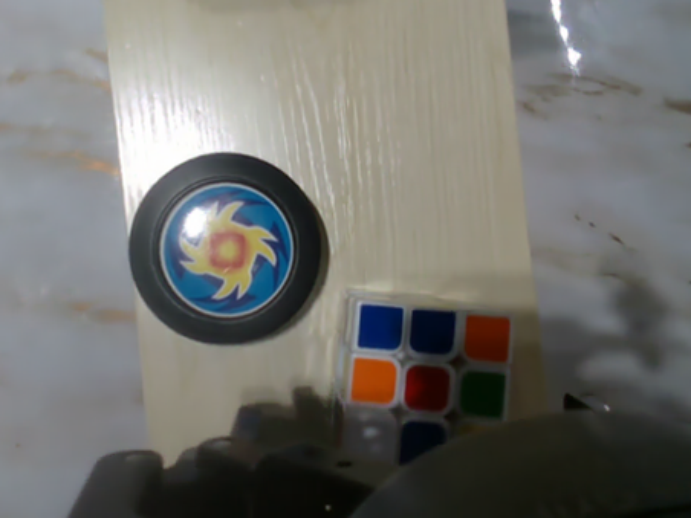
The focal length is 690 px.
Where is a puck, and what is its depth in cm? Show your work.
Location: (227, 233)
Opposite edges: (157, 181), (294, 317)
Apparent size = sqrt((294 - 157)^2 + (317 - 181)^2) = 193 px
Real size: about 7.3 cm
Distance from the camera = focal length * real size / apparent size = 690 * 7.3 / 193 = 26.1 cm
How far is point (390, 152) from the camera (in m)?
0.293
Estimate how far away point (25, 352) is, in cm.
41.6
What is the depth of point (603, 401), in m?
0.431
